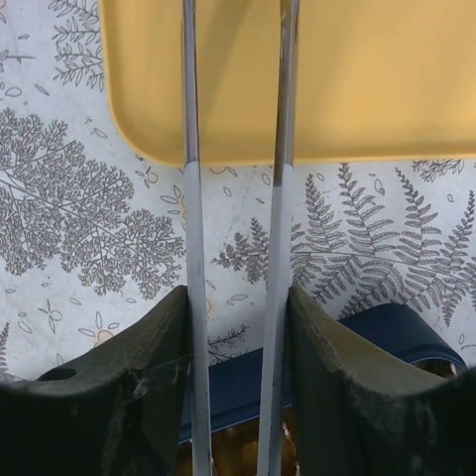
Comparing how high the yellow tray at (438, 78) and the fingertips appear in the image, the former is higher.
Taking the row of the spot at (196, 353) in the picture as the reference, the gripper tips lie above it.
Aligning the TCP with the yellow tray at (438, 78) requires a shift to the right.
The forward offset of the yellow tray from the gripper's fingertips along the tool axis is 4.8 inches.
